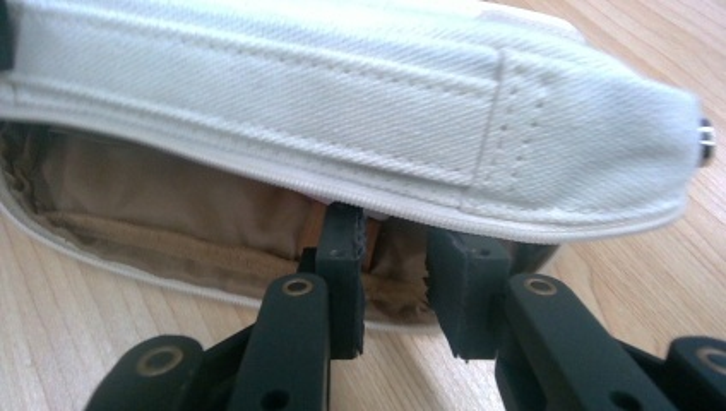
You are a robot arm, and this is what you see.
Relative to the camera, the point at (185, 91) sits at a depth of 9 centimetres.
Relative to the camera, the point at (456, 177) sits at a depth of 8 centimetres.
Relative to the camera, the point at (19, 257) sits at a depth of 14 centimetres.
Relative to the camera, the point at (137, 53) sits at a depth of 9 centimetres.
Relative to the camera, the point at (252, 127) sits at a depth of 9 centimetres.
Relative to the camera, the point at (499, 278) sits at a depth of 7 centimetres.
